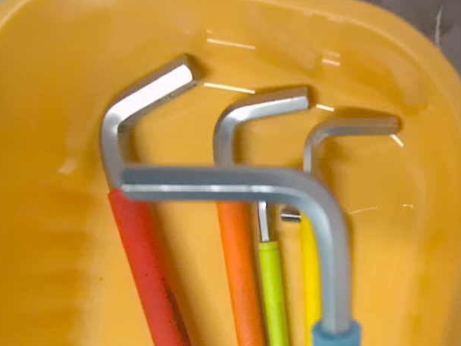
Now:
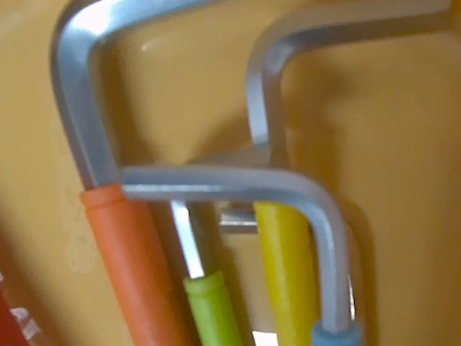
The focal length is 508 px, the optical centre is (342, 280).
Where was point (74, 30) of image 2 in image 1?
[228, 118]
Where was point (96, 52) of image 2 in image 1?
[235, 128]
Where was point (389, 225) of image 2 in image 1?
[365, 227]
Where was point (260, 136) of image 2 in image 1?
[306, 172]
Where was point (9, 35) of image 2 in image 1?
[191, 117]
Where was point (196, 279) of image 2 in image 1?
[265, 241]
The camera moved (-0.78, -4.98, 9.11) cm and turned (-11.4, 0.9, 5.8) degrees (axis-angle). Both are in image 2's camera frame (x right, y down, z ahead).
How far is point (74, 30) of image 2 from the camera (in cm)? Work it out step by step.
Same point in image 1: (228, 118)
Lens distortion: small, but non-square pixels can throw off triangulation
Depth ~ 9.0 cm
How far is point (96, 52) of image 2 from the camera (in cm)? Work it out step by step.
Same point in image 1: (235, 128)
Lens distortion: small, but non-square pixels can throw off triangulation
Depth ~ 9.5 cm
